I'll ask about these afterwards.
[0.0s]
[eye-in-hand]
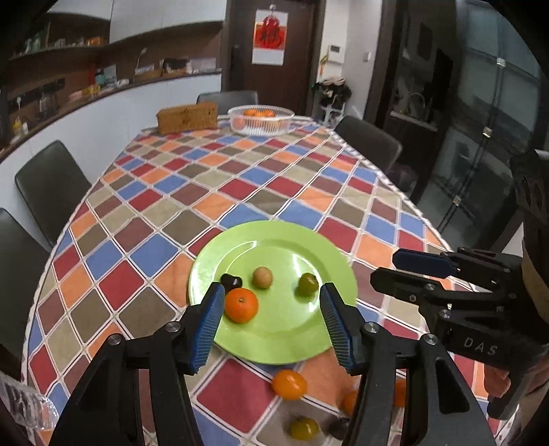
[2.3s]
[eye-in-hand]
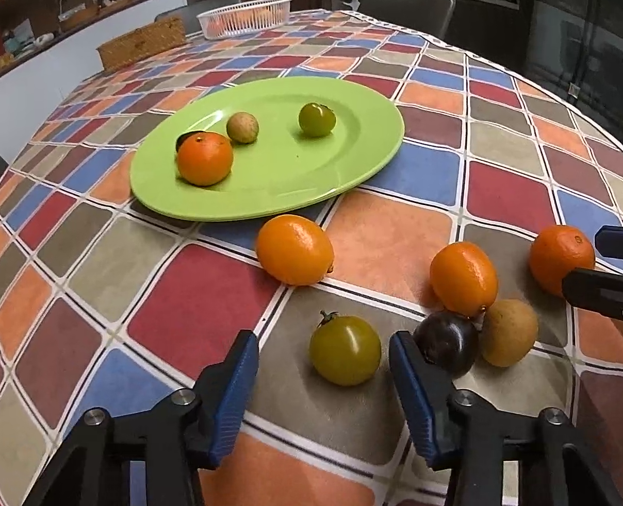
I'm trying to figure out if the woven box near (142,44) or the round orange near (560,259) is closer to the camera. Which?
round orange
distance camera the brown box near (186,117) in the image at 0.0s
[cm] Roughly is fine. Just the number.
70
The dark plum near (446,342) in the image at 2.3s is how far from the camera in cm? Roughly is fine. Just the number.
11
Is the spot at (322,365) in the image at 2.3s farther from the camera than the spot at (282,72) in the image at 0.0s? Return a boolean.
false
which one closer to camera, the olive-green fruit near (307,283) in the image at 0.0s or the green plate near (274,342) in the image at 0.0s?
green plate
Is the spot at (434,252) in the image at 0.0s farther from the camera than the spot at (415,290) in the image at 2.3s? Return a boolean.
true
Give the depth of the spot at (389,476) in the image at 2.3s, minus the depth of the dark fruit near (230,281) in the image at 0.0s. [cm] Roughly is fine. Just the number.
-16
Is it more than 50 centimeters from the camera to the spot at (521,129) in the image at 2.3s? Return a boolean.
false
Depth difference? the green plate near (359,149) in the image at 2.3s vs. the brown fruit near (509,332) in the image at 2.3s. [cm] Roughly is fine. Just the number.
10
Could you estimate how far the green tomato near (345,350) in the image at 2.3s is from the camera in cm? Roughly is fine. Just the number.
11
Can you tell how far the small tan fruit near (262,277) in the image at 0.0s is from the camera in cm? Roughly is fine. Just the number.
26
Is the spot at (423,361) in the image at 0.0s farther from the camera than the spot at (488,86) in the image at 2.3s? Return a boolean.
false
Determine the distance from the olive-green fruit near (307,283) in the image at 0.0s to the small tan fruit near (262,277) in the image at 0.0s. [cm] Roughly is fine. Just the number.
6
